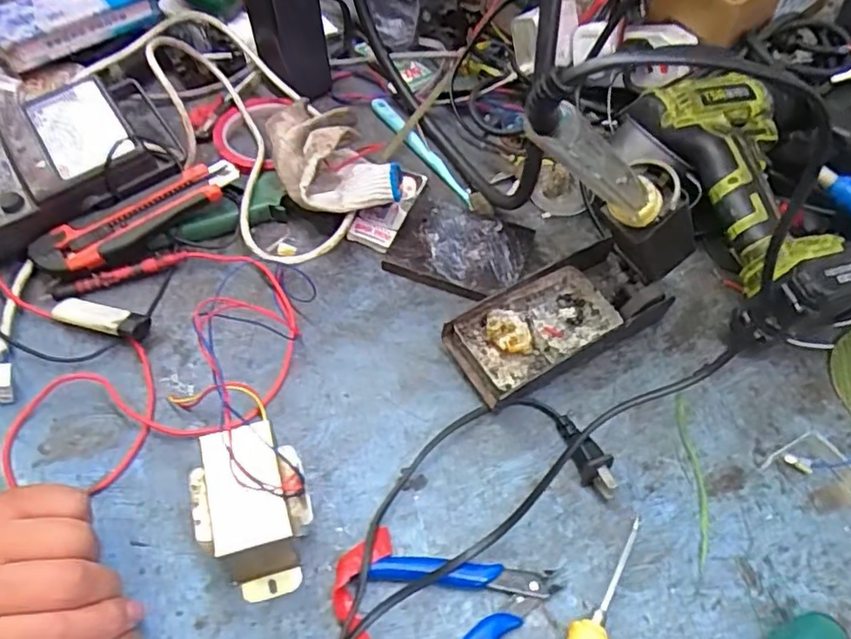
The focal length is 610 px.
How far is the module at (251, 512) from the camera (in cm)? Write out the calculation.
Opposite edges: (253, 421), (253, 603)
True span: about 10.2 cm
Apparent span = 603 - 421 = 182 px
Depth = focal length * true span / apparent span = 610 * 10.2 / 182 = 34.2 cm
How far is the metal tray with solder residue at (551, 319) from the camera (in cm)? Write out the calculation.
Opposite edges: (474, 390), (660, 287)
True span: about 15.3 cm
Apparent span = sqrt((660 - 474)^2 + (390 - 287)^2) = 213 px
Depth = focal length * true span / apparent span = 610 * 15.3 / 213 = 43.8 cm
